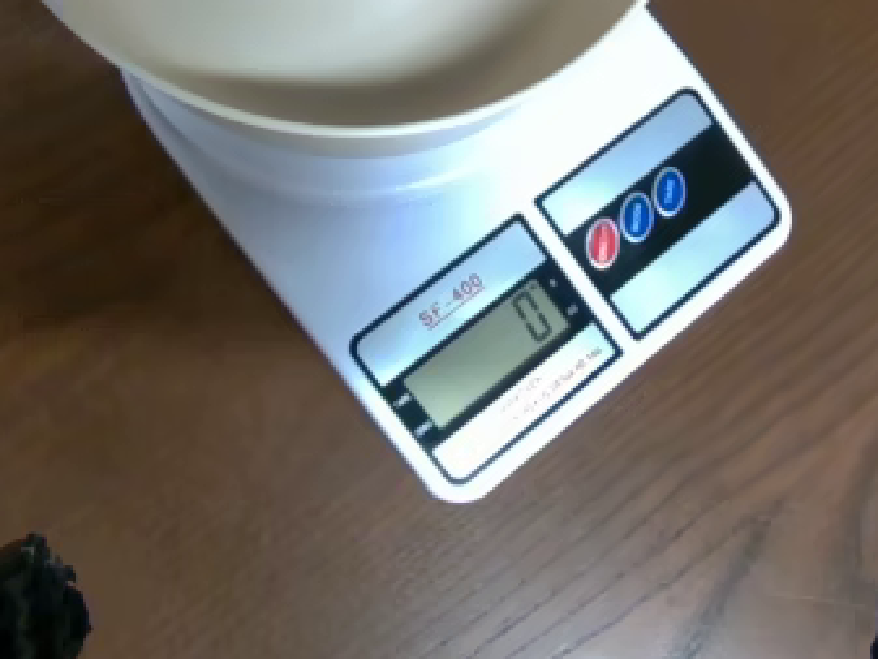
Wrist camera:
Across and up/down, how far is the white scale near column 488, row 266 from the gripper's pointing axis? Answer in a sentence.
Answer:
The in-plane displacement from the gripper axis to the white scale near column 488, row 266 amounts to 0.1 centimeters to the right and 3.3 centimeters down.
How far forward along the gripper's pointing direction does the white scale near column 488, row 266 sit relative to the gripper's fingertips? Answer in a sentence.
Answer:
In the gripper's forward direction, the gap from the tips to the white scale near column 488, row 266 measures 16.9 centimeters.
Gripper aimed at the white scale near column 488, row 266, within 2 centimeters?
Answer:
no
